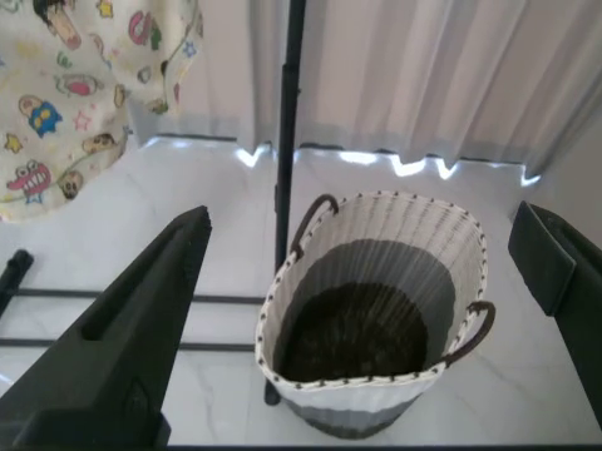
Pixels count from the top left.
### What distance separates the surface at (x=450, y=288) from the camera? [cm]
86.5

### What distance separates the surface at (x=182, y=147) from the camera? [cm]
149.9

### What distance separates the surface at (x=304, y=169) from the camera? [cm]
147.6

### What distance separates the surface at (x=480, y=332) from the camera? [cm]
56.7

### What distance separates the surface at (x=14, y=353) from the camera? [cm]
100.4

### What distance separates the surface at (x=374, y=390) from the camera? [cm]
59.1

